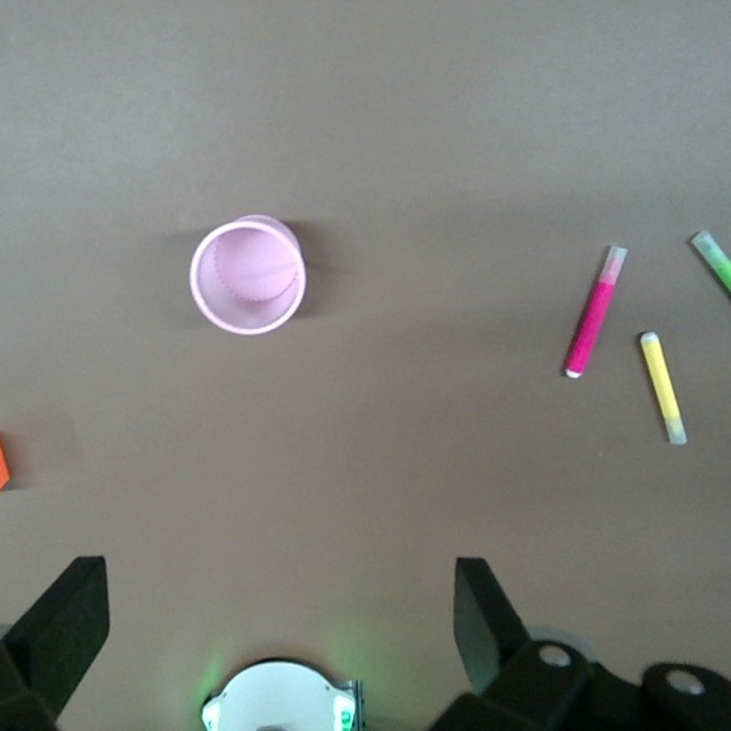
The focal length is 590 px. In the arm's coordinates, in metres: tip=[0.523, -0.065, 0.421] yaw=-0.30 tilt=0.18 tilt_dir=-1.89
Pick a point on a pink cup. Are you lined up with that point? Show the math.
Pink cup: at (247, 277)
Spot straight below the gripper: (308, 321)
Error right in the image ≈ -0.056 m
Error up in the image ≈ 0.045 m
Image right, in the arm's axes = (cos(yaw), sin(yaw)) = (cos(-0.30), sin(-0.30)) = (0.955, -0.296)
Image up, in the arm's axes = (-sin(yaw), cos(yaw)) = (0.296, 0.955)
Move = error right × image right + error up × image up = -0.056 × (0.955, -0.296) + 0.045 × (0.296, 0.955) = (-0.040, 0.060) m
New position = tip + move = (0.523, -0.065) + (-0.040, 0.060) = (0.483, -0.005) m
Distance to move = √((-0.040)² + 0.060²) = 0.072 m
Lined up (within 0.02 m)? 0.072 ≥ 0.02, so no
